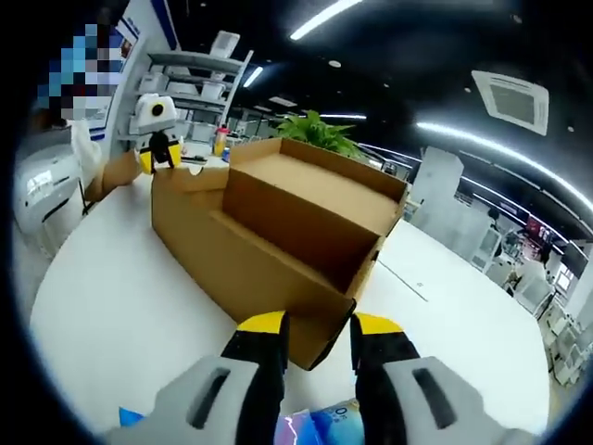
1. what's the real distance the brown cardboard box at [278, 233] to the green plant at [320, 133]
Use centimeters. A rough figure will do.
Looks like 59 cm.
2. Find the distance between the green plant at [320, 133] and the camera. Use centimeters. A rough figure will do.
Close to 73 cm.
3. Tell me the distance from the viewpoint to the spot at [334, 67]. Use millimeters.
The depth is 2652 mm.
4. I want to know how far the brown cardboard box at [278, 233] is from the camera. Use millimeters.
Roughly 298 mm from the viewpoint.
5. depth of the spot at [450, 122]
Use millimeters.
2644 mm, roughly.
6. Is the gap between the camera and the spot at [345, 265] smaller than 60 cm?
Yes.
